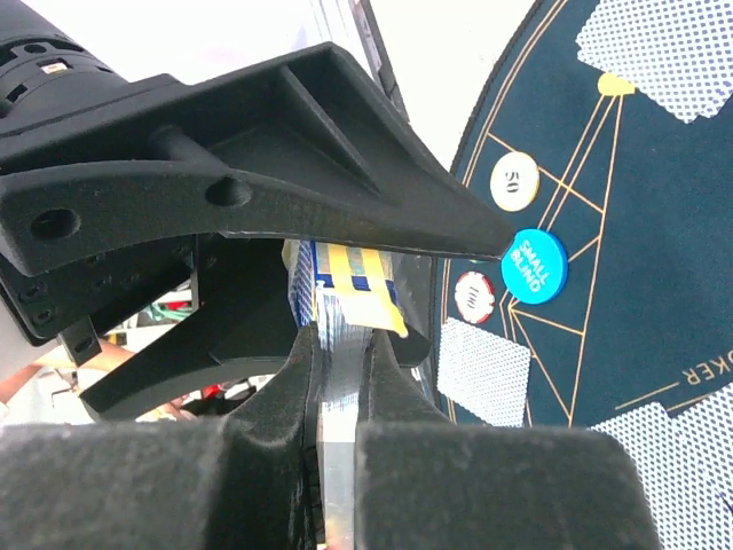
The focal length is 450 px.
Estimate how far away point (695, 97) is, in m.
0.216
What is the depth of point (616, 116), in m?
0.249
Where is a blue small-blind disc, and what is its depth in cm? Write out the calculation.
Location: (535, 262)
Endpoints: (534, 229), (534, 304)
Apparent size = 304 - 229 = 75 px
True size ≈ 5.0 cm
Depth = focal length * true size / apparent size = 450 * 5.0 / 75 = 30.0 cm
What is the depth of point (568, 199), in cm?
27.9
